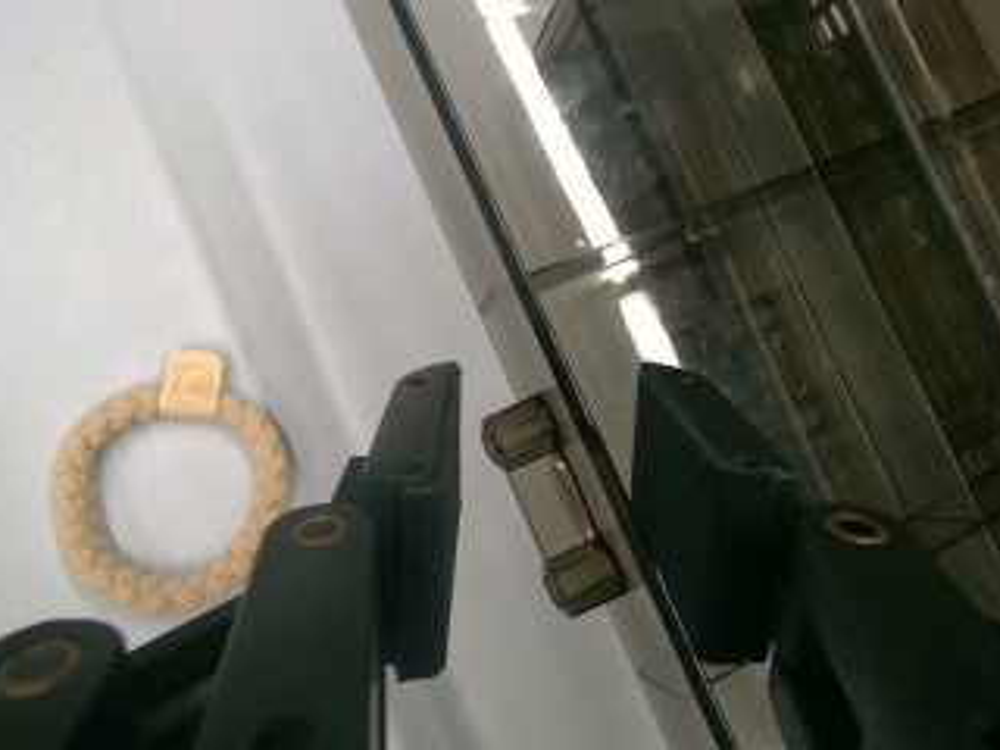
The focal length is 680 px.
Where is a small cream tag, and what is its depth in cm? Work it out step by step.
Location: (192, 379)
Endpoints: (187, 417), (195, 352)
Span in pixels = √((195 − 187)² + (417 − 352)²) = 65 px
Real span ≈ 1.7 cm
Distance = focal length × real span ÷ span in pixels = 680 × 1.7 ÷ 65 = 17.8 cm
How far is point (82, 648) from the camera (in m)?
0.057
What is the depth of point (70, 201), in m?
0.177
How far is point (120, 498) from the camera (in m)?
0.168
